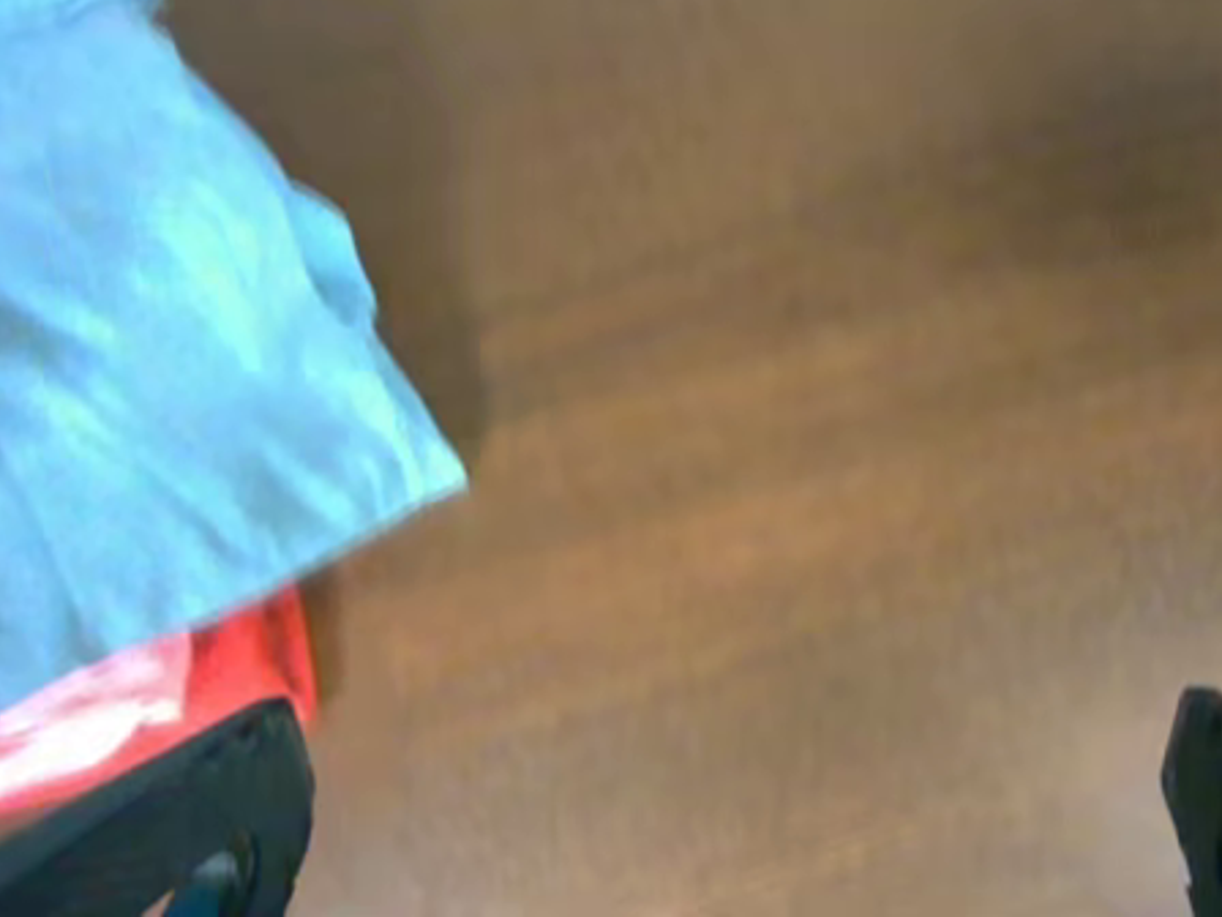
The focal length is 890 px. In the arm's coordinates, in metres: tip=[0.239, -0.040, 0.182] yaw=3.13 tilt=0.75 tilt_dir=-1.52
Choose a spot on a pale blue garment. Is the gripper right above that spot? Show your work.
Pale blue garment: at (151, 427)
Spot straight below the gripper: (773, 709)
Offset right in the picture ≈ -0.155 m
Offset up in the picture ≈ 0.068 m
Picture right, in the arm's axes = (cos(yaw), sin(yaw)) = (cos(3.13), sin(3.13)) = (-1.000, 0.012)
Picture up, in the arm's axes = (-sin(yaw), cos(yaw)) = (-0.012, -1.000)
Move = offset right * picture right + offset up * picture up = -0.155 * (-1.000, 0.012) + 0.068 * (-0.012, -1.000) = (0.154, -0.070) m
Goal = tip + move = (0.239, -0.040) + (0.154, -0.070) = (0.393, -0.110) m
Length of the move = sqrt(0.154^2 + (-0.070)^2) = 0.169 m
Lined up (within 0.02 m)? 0.169 >= 0.02, so no
